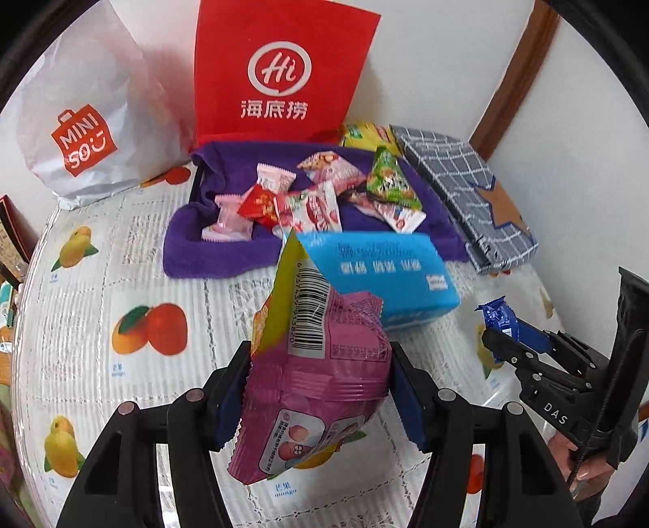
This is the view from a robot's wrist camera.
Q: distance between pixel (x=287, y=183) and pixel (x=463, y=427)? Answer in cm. 31.3 cm.
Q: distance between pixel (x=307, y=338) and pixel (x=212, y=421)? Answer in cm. 4.5 cm.
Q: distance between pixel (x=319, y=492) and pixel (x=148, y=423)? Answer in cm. 15.5 cm.
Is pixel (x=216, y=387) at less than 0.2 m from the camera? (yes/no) Yes.
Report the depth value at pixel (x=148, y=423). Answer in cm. 5.9 cm.
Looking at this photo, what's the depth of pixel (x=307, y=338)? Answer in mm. 89 mm.
